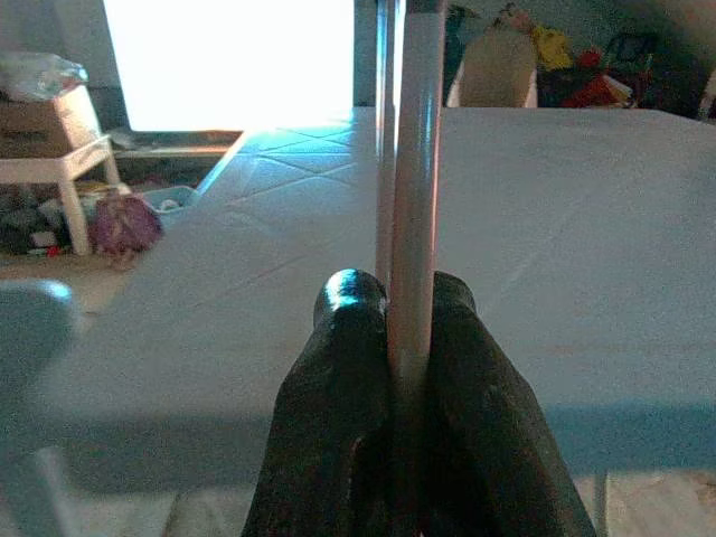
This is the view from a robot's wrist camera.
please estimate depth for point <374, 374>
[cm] About 6.4 cm.
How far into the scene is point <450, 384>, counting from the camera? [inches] About 2.4 in.
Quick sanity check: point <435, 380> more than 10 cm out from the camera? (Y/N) N.
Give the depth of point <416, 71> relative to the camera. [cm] About 6.5 cm.
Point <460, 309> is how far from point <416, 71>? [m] About 0.037 m.
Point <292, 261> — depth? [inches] About 11.0 in.
